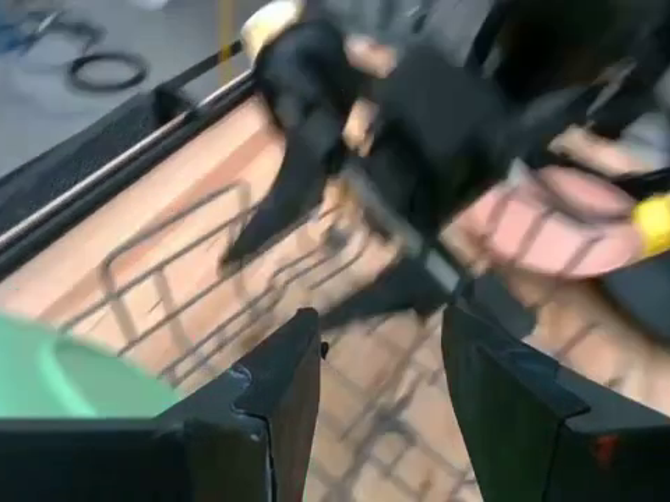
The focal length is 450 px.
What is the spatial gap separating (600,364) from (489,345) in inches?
18.64

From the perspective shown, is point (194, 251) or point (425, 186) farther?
point (194, 251)

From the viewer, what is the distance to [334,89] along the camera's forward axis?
23.4 cm

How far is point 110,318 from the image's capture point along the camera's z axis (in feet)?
1.37

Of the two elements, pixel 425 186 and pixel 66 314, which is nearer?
pixel 425 186

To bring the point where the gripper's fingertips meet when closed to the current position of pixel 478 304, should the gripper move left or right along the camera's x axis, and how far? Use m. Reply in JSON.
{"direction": "right", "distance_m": 0.051}

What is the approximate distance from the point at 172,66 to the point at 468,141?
2572mm

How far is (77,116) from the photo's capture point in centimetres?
203.1

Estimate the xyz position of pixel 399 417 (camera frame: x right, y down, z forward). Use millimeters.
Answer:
(57, 147, 394)

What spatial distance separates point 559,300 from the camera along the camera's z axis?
51.8 centimetres

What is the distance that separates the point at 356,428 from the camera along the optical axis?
0.38 m

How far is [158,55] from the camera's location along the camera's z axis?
7.989ft

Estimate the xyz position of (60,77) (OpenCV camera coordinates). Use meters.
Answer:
(-1.320, -0.836, 2.191)

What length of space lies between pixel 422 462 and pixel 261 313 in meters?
0.20

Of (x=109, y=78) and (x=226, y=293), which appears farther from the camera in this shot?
(x=109, y=78)

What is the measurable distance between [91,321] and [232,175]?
0.790 ft

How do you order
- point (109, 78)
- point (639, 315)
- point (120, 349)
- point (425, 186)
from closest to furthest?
point (425, 186)
point (120, 349)
point (639, 315)
point (109, 78)

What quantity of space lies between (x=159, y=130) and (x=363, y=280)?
33.6cm

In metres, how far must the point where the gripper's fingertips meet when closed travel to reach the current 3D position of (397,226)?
0.12

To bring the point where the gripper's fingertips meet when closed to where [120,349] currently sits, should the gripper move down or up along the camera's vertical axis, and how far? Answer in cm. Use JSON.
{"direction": "down", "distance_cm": 6.7}

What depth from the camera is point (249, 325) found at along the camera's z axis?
0.43 m

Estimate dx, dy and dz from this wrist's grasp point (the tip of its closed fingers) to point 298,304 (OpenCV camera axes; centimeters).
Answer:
(-4.9, 3.4, 34.7)

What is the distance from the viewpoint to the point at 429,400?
16.12 inches

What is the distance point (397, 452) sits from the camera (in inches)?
14.71

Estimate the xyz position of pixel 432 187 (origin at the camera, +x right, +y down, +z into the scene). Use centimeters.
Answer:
(4.4, -2.9, 20.7)

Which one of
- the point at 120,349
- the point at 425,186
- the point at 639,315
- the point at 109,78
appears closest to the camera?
the point at 425,186

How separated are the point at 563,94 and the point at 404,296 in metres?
0.12
